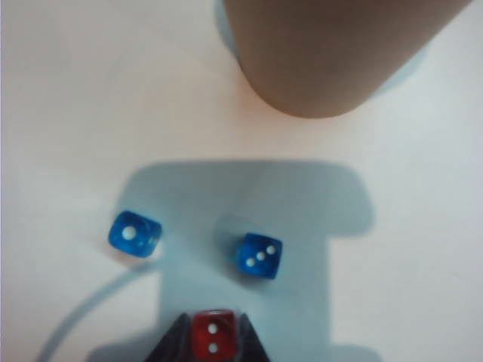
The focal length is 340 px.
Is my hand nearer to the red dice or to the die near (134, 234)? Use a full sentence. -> The hand is nearer to either the red dice or the die near (134, 234), and that one is the red dice.
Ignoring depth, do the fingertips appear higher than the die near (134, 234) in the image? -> No.
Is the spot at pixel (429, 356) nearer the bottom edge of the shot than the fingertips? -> Yes.
